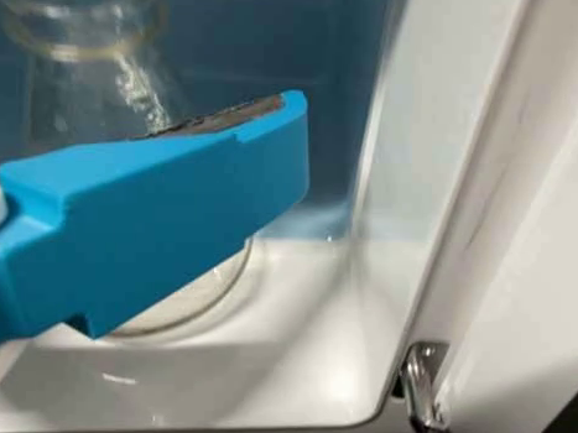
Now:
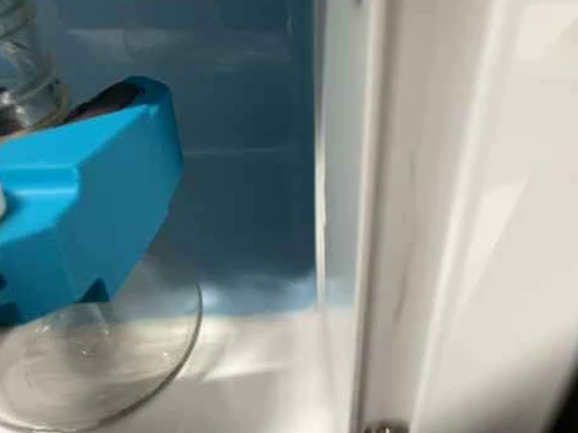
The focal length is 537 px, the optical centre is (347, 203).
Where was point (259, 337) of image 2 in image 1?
[294, 263]
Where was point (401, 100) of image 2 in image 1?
[535, 39]
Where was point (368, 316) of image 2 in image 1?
[446, 239]
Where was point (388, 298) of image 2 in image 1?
[469, 224]
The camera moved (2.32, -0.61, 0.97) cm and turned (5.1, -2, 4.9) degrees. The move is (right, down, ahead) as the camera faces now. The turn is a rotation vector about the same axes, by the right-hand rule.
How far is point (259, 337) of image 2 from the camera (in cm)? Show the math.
Match in image 1: (294, 263)
Lens distortion: small
Corrected for the turn = (294, 263) rotated by (-5.1, 2, -4.9) degrees = (320, 315)
Parallax in x = 320 - 259 = 61 px
Pixels from centre = 320 - 347 = -27 px
Depth = (focal length * move right - pixels from centre * move ahead) / parallax = (537 * 2.32 - (-27) * 0.97) / 61 = (1245.84 - (-26.19)) / 61 = 1272.03 / 61 = 20.9 cm
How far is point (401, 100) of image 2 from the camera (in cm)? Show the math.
Match in image 1: (535, 39)
Lens distortion: small
Corrected for the turn = (535, 39) rotated by (-5.1, 2, -4.9) degrees = (539, 72)
Parallax in x = 539 - 401 = 138 px
Pixels from centre = 539 - 347 = 192 px
Depth = (focal length * move right - pixels from centre * move ahead) / parallax = (537 * 2.32 - 192 * 0.97) / 138 = (1245.84 - 186.24) / 138 = 1059.6 / 138 = 7.7 cm
